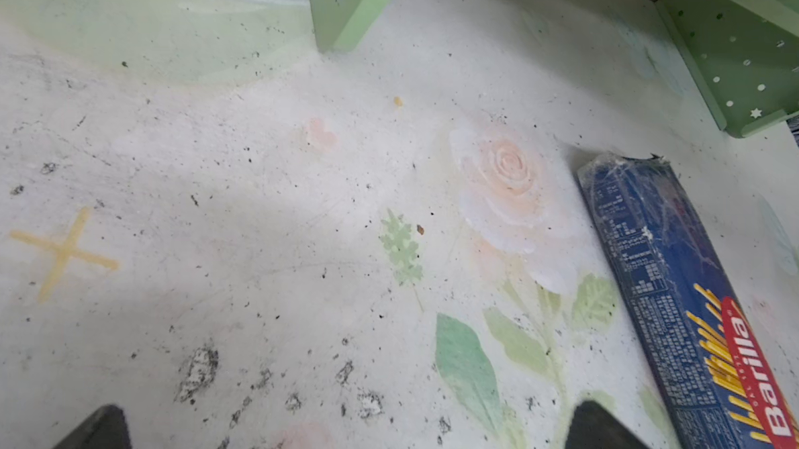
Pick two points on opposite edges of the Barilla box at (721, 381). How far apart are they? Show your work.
Actual size ≈ 6.3 cm
Edges: (668, 407), (765, 360)
Size in the image = √((765 - 668)² + (407 - 360)²) = 108 px
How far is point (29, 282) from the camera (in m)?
0.145
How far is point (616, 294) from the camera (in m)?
0.291
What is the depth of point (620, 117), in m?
0.394
